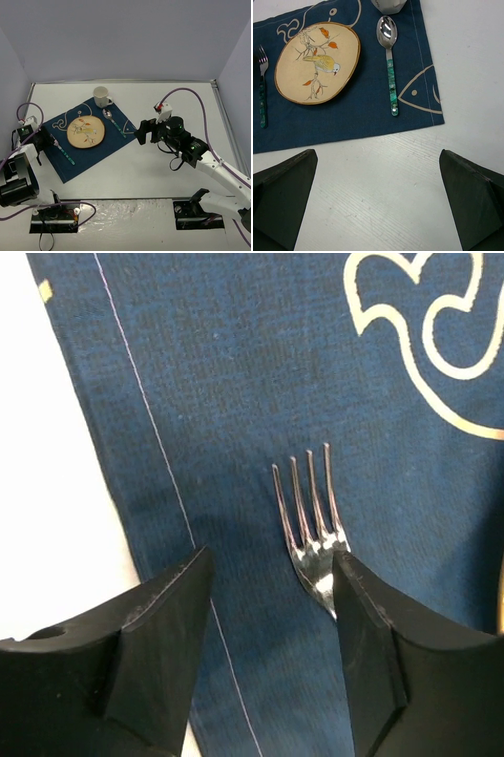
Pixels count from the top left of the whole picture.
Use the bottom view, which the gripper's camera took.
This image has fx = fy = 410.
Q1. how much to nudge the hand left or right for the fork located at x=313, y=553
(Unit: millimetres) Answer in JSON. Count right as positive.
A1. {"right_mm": 16}

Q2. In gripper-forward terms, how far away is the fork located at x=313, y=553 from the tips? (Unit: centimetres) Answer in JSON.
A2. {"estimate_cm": 1.0}

